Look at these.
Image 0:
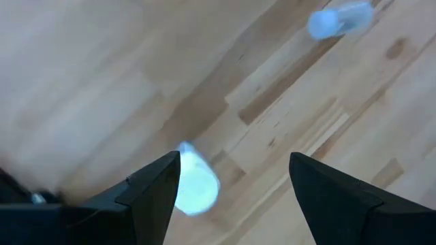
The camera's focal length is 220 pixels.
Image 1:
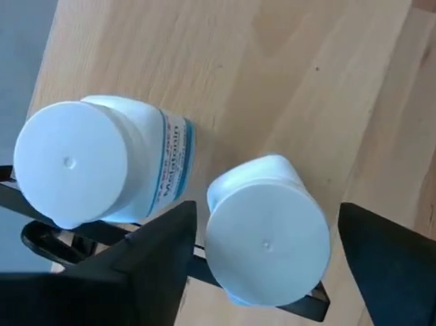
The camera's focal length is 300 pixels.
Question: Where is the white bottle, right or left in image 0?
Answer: right

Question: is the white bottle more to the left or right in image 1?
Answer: left

